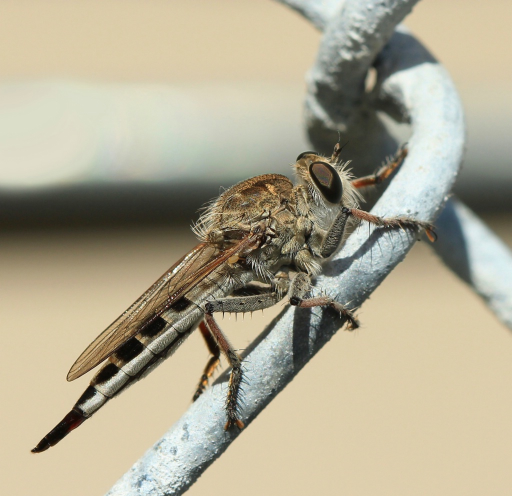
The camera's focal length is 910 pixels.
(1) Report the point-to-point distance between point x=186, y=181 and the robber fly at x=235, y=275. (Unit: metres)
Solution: 0.010m
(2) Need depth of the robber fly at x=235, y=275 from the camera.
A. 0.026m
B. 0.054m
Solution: B
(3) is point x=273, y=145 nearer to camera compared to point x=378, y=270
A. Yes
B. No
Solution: B
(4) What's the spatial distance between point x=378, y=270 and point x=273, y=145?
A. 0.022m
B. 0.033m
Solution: A
